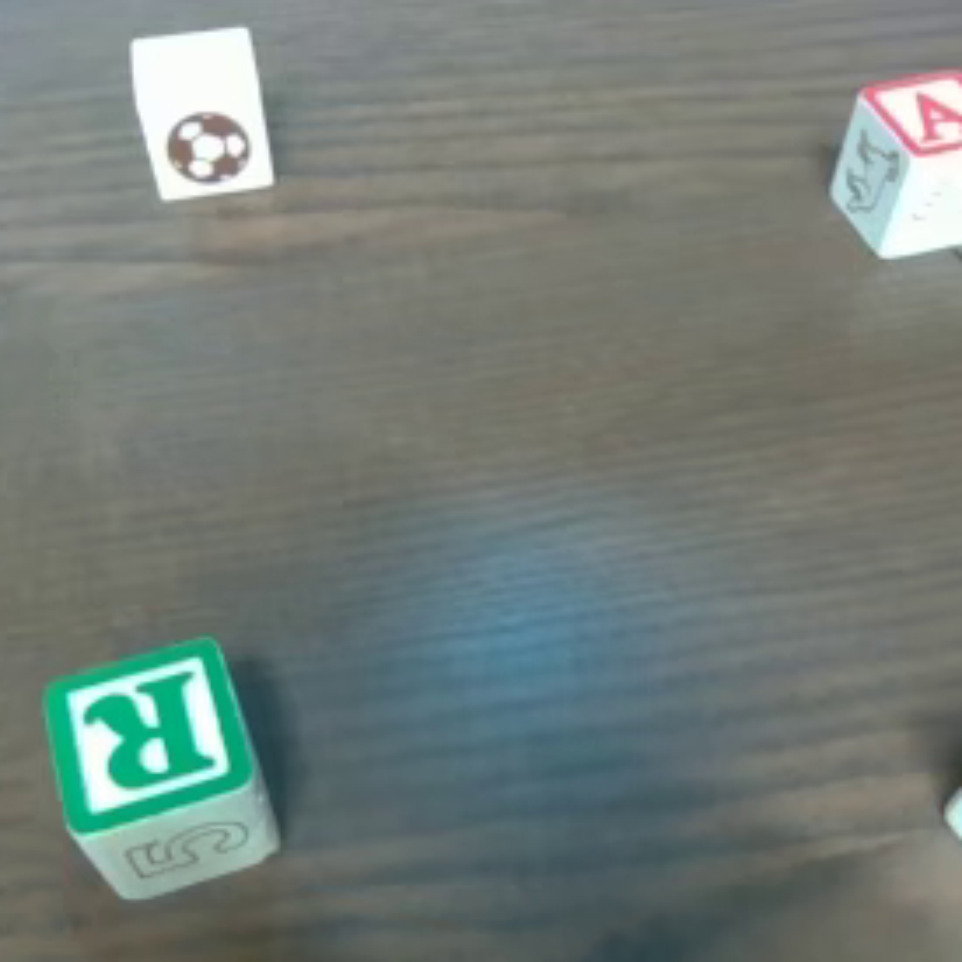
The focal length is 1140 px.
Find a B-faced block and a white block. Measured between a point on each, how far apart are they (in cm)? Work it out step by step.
B-faced block: pixel (932, 134), depth ≈ 27.0 cm
White block: pixel (201, 113), depth ≈ 28.3 cm
Difference in the image plane ≈ 17.8 cm
Depth difference = 28.3 - 27.0 = 1.3 cm
Straight-line distance = √(difference in the image plane² + depth difference²) = √(17.8² + 1.3²) = 17.8 cm
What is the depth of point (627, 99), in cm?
32.9
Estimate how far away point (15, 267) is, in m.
0.291
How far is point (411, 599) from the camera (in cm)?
23.4
